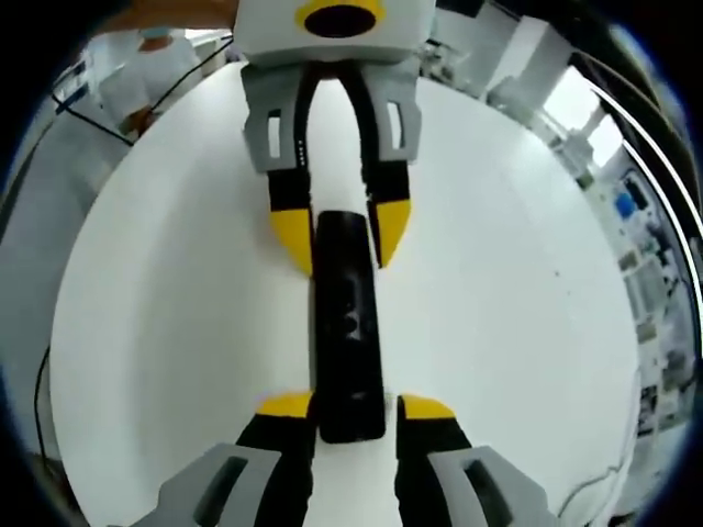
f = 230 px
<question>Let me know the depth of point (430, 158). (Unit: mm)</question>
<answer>246 millimetres.</answer>
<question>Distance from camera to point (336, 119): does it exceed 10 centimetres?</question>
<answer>Yes.</answer>
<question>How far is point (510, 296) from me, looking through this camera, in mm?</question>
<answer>182 millimetres.</answer>
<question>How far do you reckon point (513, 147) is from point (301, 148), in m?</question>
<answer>0.537 metres.</answer>
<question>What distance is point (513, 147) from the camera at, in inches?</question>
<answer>14.8 inches.</answer>
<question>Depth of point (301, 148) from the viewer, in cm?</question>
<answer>10.6 centimetres.</answer>
